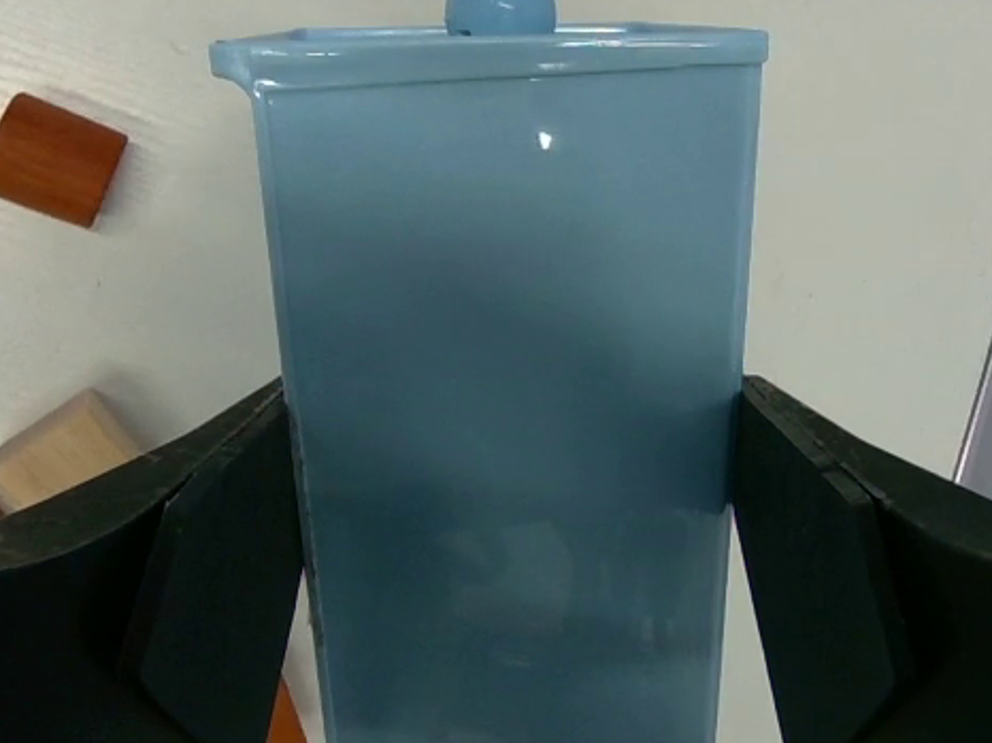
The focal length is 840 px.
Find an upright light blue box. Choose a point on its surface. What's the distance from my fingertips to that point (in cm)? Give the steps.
Where the fingertips would meet: at (520, 390), depth ~ 14.9 cm
Upright light blue box: at (518, 384), depth ~ 12.2 cm
Forward = object depth - fingertip depth = 12.2 - 14.9 = -2.7 cm
Right of the fingertips ~ 0.0 cm
Down from the fingertips ~ -0.5 cm
Distance = sqrt(forward**2 + right**2 + down**2) = sqrt((-2.7)**2 + 0.0**2 + (-0.5)**2) = 2.7 cm
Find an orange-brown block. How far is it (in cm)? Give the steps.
Pixel: (52, 158)
Edge pixels: (32, 210), (71, 111)
Span in the image = sqrt((71 - 32)**2 + (210 - 111)**2) = 106 px
Actual span ~ 3.0 cm
Distance = focal length * actual span / span in the image = 840 * 3.0 / 106 = 23.8 cm
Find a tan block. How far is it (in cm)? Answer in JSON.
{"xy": [62, 448], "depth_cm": 22.5}
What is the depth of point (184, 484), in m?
0.09
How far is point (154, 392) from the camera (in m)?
0.26
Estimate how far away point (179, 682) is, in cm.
8.8
